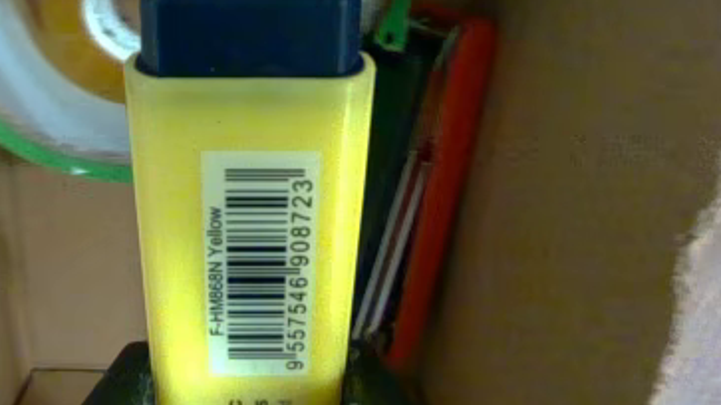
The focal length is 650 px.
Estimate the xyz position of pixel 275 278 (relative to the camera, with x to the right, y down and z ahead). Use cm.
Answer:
(-1.0, 0.8, 7.3)

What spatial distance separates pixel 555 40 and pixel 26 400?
0.186 m

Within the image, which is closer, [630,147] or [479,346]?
[630,147]

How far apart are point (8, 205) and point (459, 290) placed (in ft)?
0.435

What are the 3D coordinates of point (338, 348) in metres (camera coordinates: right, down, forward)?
(-0.003, 0.017, 0.080)

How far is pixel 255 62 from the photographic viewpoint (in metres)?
0.062

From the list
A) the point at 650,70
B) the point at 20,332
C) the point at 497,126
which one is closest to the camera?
the point at 650,70

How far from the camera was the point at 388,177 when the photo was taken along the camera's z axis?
6.64 inches

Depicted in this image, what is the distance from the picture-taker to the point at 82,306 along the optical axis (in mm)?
200

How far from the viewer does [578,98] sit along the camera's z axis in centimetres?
12.5

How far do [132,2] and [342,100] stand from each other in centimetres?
10.7

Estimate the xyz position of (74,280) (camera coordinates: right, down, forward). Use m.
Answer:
(-0.090, 0.025, 0.195)

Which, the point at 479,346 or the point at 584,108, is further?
the point at 479,346

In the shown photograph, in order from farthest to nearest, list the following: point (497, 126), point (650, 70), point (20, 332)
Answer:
point (20, 332) → point (497, 126) → point (650, 70)

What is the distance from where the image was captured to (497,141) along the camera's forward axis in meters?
0.156

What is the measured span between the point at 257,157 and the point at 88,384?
0.176 metres

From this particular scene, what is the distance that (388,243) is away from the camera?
177 mm

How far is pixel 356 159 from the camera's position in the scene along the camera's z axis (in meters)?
0.070

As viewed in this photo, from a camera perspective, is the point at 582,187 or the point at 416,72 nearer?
the point at 582,187

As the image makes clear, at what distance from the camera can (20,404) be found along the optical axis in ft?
0.645

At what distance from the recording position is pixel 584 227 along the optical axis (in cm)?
12.5

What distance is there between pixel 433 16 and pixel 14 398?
0.172 metres

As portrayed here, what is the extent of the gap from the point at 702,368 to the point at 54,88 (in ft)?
0.739
